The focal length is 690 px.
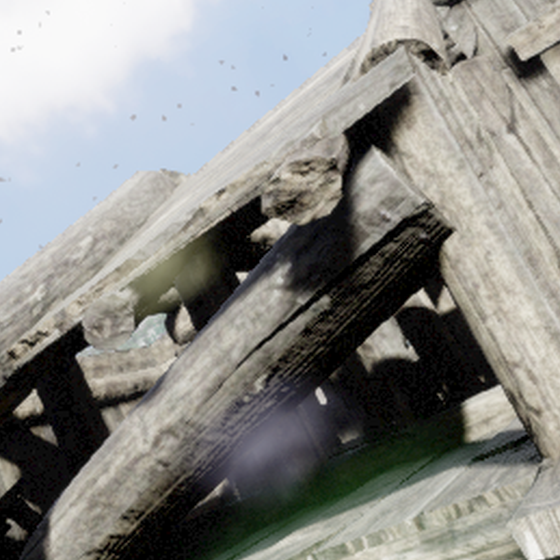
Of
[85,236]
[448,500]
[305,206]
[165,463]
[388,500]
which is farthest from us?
[85,236]

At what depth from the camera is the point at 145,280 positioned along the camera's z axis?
3246 millimetres

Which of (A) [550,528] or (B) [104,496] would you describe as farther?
(B) [104,496]

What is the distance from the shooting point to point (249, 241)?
662 cm

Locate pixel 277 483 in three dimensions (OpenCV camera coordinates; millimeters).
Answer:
(-39, 1643, 5439)

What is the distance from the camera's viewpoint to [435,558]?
2.70 m

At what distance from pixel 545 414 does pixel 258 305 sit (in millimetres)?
1191

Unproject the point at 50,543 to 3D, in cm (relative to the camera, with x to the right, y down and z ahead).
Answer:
(-127, 146, 358)

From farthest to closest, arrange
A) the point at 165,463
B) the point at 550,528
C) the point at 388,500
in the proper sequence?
the point at 388,500 > the point at 165,463 > the point at 550,528

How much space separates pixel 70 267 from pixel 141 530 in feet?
5.61

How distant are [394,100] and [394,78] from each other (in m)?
0.12

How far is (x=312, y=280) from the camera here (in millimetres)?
2877

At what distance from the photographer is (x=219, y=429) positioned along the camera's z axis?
3138 mm

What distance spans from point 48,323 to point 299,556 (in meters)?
1.62

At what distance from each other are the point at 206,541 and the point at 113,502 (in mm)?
2784

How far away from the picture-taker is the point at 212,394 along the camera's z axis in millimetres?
3104

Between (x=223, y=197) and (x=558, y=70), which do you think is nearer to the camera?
(x=223, y=197)

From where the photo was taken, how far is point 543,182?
465 centimetres

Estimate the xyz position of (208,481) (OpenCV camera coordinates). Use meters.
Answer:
(-0.37, 1.01, 3.33)

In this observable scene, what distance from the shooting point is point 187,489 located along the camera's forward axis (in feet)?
10.9

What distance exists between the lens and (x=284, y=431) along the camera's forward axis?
17.9 feet

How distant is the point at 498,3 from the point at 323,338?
10.4ft

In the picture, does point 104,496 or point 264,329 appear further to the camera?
point 104,496
